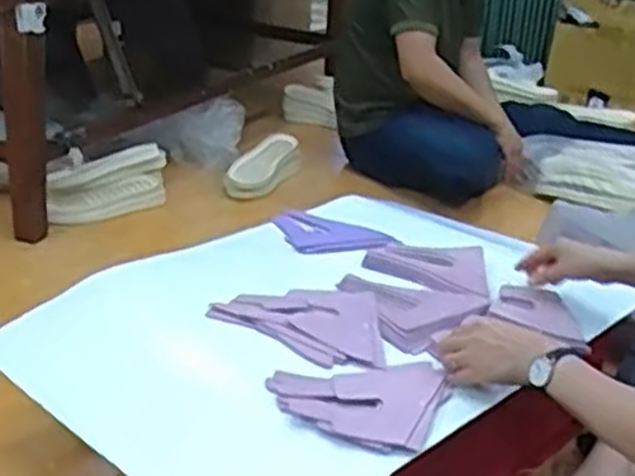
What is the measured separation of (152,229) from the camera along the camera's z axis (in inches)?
72.96

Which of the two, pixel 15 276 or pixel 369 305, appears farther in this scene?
pixel 15 276

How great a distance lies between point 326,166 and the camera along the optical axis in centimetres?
229.4

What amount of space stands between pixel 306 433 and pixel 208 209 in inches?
44.79

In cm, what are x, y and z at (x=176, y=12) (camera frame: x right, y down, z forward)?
(-32.2, -51.8, 199.8)

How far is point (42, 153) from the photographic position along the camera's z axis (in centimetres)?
169.4

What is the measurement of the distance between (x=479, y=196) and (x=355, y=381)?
4.086 ft

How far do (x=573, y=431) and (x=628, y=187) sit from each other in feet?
3.04

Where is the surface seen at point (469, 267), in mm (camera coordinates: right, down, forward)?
(226, 44, 1296)

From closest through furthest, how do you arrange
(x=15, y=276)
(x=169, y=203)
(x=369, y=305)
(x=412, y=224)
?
1. (x=369, y=305)
2. (x=412, y=224)
3. (x=15, y=276)
4. (x=169, y=203)

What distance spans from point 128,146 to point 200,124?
0.30m

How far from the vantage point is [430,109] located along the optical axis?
2.17 meters

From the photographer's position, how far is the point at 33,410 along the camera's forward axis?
1218mm

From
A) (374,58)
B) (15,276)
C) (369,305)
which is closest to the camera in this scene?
(369,305)

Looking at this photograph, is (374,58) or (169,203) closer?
(169,203)

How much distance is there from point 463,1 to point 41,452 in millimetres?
1680

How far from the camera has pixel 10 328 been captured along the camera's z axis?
43.60 inches

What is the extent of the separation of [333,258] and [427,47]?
3.029 feet

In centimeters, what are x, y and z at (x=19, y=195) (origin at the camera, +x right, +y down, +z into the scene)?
(-58.1, -8.3, 170.0)

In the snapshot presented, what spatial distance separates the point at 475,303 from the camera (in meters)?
1.18

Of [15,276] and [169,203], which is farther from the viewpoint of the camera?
[169,203]

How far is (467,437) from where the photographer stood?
44.55 inches

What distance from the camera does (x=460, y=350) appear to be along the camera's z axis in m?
0.99
